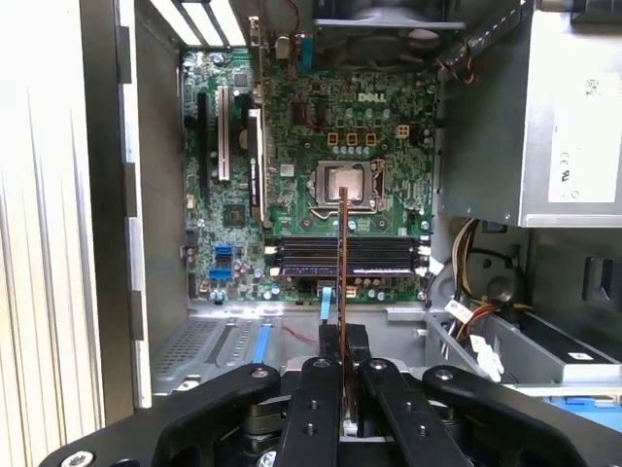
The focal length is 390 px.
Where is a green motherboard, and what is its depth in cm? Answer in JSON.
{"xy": [355, 130], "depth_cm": 37.4}
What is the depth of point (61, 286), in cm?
39.6
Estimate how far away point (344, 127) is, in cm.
37.4
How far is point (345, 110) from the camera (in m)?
0.370
